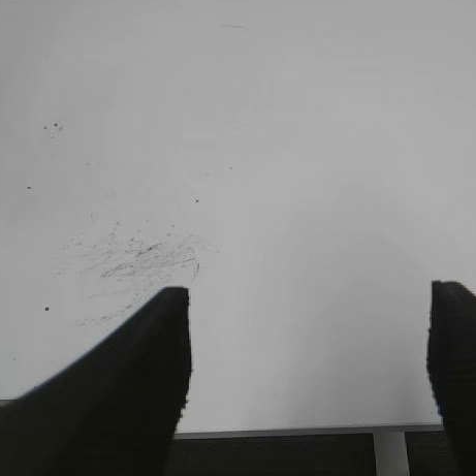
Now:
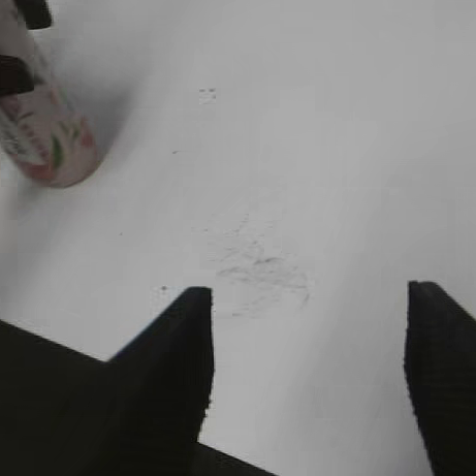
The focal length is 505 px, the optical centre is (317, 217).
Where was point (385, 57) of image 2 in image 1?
[215, 57]
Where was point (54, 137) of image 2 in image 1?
out of view
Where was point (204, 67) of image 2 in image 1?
[41, 108]
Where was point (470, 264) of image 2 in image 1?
[341, 193]
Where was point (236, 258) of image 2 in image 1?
[117, 257]
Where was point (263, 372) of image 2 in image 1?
hidden
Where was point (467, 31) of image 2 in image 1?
[281, 22]
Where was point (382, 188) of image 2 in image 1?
[244, 158]
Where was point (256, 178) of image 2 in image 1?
[119, 183]
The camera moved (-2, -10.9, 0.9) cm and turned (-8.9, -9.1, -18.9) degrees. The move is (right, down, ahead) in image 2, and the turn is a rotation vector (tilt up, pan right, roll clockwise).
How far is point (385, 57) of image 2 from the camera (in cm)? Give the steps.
In image 1: (215, 57)
Lens distortion: small
Corrected for the turn = (215, 57) rotated by (8.9, 9.1, 18.9) degrees = (365, -44)
Parallax in y = -44 - 57 = -101 px
Pixels from centre = -44 - 217 = -261 px
Depth = (focal length * move down - pixels from centre * move ahead) / parallax = (505 * (-10.9) - (-261) * 0.9) / (-101) = (-5504.5 - (-234.9)) / (-101) = -5269.6 / (-101) = 52.2 cm
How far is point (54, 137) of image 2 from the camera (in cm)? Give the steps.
In image 1: out of view, so can't triangulate
Depth by eye ~ 37.7 cm
